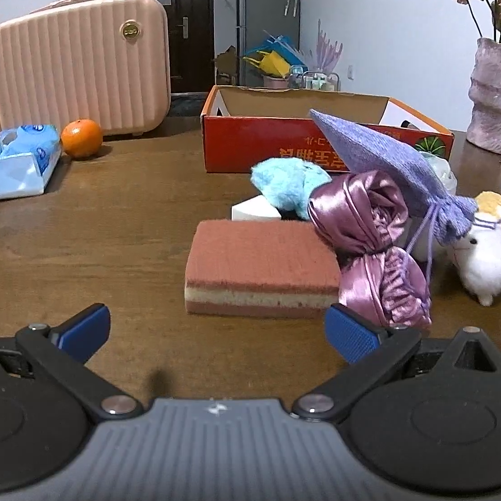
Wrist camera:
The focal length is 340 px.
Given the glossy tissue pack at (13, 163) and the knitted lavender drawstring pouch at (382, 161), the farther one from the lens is the glossy tissue pack.
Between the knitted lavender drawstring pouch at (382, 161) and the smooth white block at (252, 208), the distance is 12.4 centimeters.
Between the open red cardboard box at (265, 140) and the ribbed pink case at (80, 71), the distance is 31.3 centimeters.
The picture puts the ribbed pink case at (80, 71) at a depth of 45.3 centimeters.
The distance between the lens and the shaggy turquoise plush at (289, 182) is 28.9 centimeters.
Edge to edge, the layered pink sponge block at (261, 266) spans 9.6 centimeters.
